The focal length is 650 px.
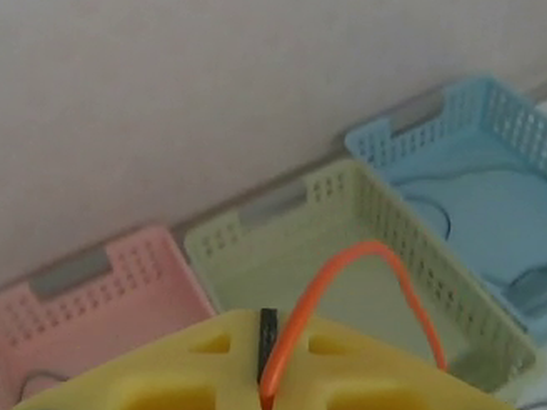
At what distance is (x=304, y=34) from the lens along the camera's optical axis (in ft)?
2.097

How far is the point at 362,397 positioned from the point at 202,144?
614 mm

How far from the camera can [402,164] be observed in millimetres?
789

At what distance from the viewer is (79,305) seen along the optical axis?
68.2 centimetres

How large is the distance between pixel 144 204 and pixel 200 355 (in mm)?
632

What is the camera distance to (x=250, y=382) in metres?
0.073

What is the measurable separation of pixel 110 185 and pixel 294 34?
239 mm

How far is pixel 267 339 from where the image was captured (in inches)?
3.25

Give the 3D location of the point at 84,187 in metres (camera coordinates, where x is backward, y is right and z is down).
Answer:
(-0.641, -0.187, -0.018)

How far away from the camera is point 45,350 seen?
2.243ft

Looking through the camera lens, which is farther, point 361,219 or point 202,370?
point 361,219

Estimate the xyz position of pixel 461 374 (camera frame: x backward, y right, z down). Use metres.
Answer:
(-0.622, 0.174, 0.156)

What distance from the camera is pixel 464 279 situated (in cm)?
60.3

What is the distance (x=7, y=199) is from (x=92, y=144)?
0.310 feet

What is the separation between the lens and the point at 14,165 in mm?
586

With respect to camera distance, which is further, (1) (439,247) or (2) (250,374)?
(1) (439,247)

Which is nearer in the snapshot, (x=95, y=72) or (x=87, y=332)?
(x=95, y=72)
